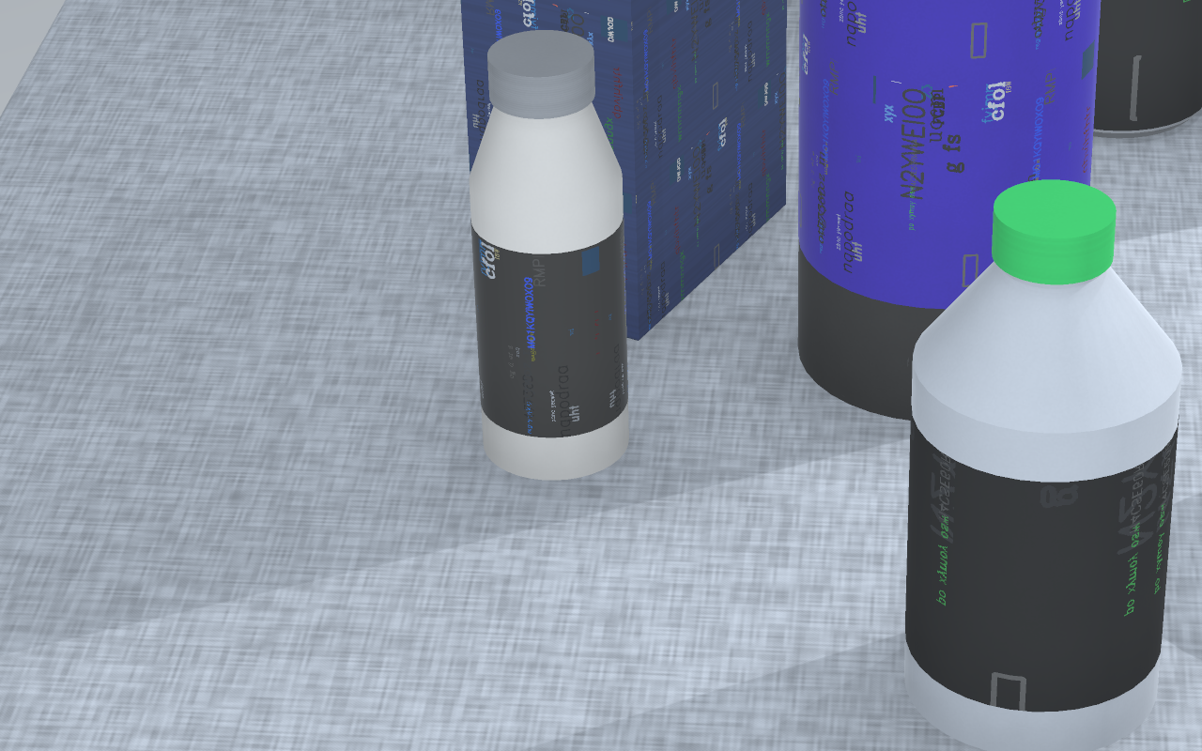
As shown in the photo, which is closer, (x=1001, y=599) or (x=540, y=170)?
(x=1001, y=599)

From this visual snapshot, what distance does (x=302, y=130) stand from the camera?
1180mm

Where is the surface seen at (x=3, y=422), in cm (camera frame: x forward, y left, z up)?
(102.0, 18.3, -1.5)

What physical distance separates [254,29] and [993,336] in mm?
499

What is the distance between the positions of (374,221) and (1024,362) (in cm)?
35.7

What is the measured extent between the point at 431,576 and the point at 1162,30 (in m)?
0.351

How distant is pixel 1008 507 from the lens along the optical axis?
32.65 inches

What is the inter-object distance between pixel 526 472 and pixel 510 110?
0.382 ft

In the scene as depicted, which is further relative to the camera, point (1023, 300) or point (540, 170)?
point (540, 170)

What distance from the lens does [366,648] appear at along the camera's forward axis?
917 millimetres

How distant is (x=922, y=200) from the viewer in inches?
38.08

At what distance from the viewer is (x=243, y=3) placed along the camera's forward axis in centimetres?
127.1

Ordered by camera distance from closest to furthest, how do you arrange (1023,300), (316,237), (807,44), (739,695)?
1. (1023,300)
2. (739,695)
3. (807,44)
4. (316,237)

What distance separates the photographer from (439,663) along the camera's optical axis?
0.910 metres

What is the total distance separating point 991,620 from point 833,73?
192mm

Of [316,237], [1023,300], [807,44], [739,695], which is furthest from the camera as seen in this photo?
[316,237]

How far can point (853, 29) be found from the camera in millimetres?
951

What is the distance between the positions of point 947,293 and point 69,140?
35.5 centimetres

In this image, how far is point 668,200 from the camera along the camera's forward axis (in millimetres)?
1044

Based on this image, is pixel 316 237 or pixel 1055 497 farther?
pixel 316 237

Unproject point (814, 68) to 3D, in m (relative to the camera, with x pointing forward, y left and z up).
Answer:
(0.974, -0.062, 0.090)

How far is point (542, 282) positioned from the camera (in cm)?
95.0

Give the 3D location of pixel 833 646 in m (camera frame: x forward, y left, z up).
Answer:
(0.912, -0.064, -0.074)
